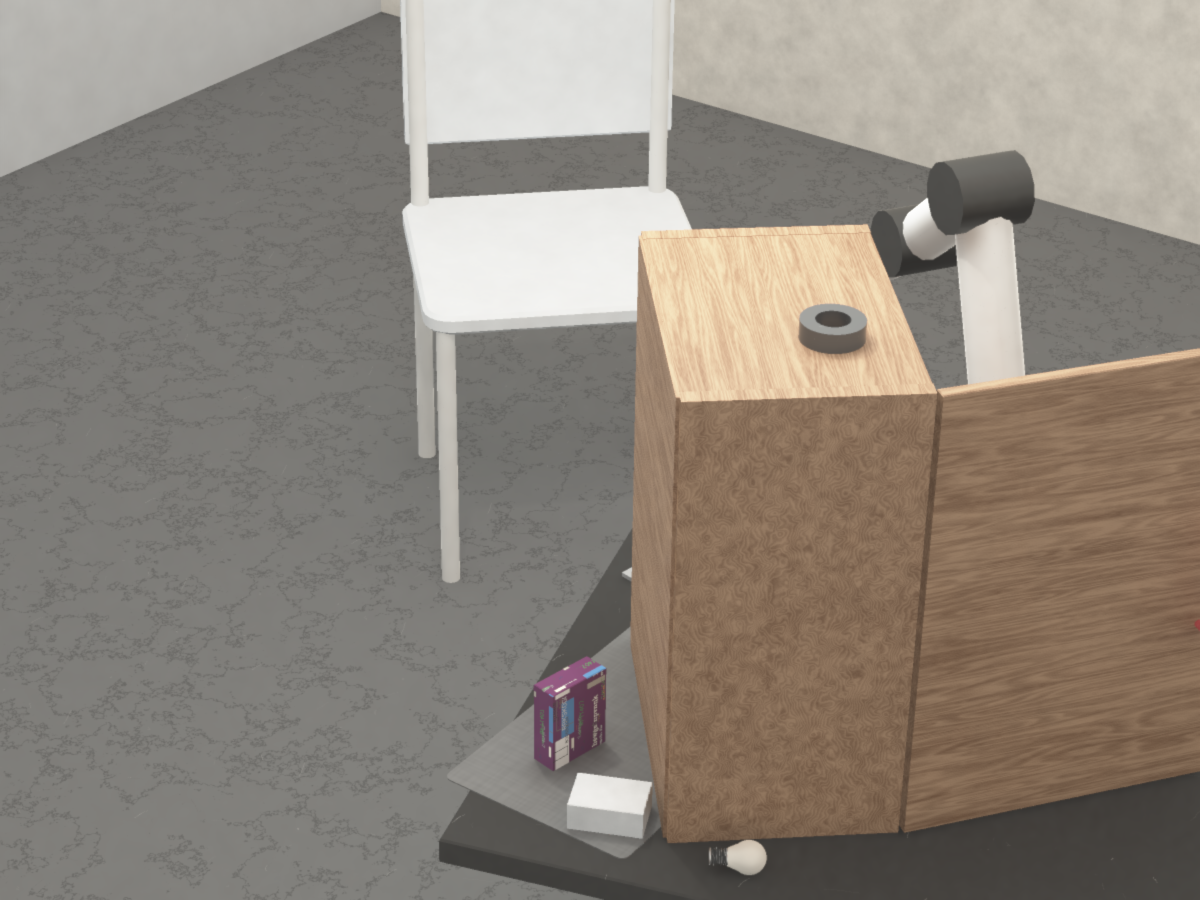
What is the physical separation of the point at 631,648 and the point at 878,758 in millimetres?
379

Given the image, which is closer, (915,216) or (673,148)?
(915,216)

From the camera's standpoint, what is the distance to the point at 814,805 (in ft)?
7.738

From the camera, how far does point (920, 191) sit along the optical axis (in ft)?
16.908

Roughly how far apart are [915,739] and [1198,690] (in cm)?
29.5

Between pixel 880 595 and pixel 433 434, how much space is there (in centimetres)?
202.8

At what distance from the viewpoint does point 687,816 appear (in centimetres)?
235.2

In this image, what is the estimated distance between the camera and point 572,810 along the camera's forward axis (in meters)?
2.370

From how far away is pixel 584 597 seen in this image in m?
3.858

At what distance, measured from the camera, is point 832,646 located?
2.268 m

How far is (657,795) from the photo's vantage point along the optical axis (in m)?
2.411

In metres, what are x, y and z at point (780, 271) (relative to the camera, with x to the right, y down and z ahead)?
(0.167, -0.165, 2.343)

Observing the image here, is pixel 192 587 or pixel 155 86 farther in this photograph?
pixel 155 86

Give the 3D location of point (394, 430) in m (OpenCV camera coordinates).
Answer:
(-0.349, -0.033, 4.291)

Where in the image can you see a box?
[609,805]

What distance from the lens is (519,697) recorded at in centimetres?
363.4

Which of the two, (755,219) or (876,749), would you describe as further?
(755,219)

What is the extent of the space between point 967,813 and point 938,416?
444 millimetres
